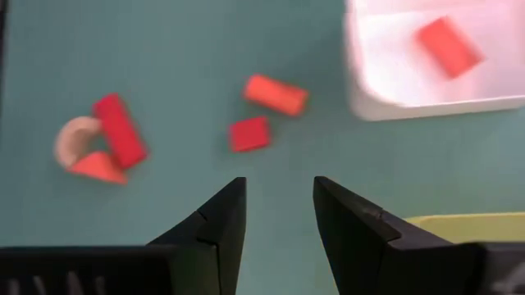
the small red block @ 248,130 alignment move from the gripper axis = left: 2 cm / down: 3 cm
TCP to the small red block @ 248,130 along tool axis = 17 cm
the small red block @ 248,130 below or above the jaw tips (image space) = above
